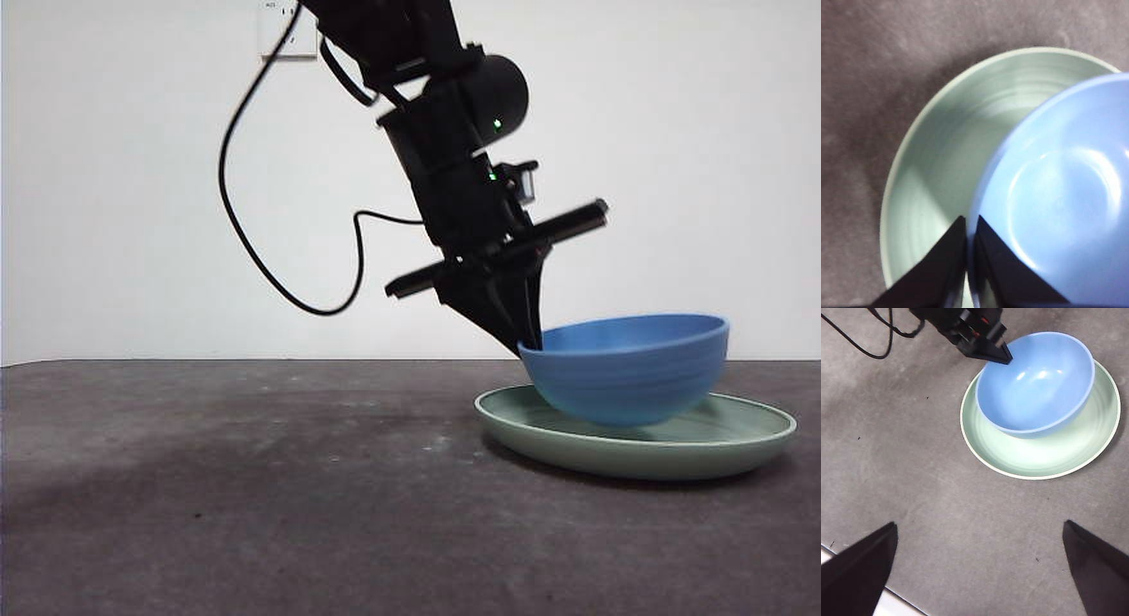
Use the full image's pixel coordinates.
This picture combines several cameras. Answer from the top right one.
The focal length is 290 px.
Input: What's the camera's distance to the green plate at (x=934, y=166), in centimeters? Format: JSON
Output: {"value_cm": 16.8}
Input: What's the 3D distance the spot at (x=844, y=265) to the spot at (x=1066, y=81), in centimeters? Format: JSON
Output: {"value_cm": 17.1}
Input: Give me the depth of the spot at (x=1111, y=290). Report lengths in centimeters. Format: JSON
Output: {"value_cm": 15.8}
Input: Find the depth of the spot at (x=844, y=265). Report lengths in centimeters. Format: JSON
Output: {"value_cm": 15.8}
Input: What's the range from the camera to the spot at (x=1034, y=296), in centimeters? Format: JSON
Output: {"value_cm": 6.9}
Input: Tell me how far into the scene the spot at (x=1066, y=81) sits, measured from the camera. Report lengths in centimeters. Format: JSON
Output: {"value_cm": 18.8}
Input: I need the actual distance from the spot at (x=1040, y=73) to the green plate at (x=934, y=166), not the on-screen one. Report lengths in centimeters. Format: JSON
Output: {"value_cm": 8.6}
